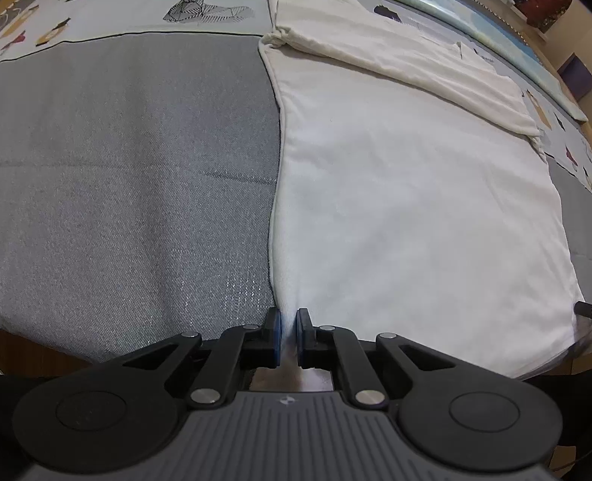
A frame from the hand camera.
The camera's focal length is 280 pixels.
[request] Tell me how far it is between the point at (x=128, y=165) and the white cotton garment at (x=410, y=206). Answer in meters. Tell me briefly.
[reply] That's roughly 0.224m.
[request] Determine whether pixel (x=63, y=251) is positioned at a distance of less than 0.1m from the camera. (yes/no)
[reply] No.
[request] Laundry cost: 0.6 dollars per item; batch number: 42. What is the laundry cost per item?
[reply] 0.6 dollars
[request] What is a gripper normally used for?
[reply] It is used to grasp and move objects.
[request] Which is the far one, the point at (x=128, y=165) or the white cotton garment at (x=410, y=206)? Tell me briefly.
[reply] The white cotton garment, by depth.
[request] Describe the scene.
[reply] A black two-fingered gripper is at the edge of a piece of white fabric, which lies on a grey cloth surface. The far side of the white fabric is folded over, and a light cloth with small printed motifs lies beyond it.
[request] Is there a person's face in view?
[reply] No, none is visible.
